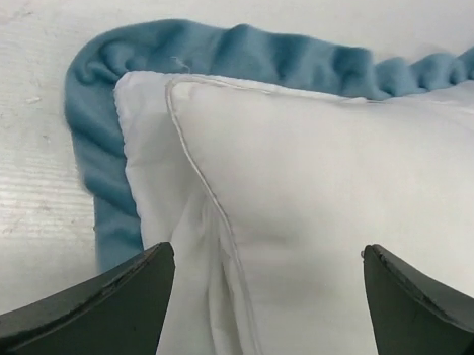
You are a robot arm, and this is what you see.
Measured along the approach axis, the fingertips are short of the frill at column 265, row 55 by 23.9 centimeters.
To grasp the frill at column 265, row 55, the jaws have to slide left.
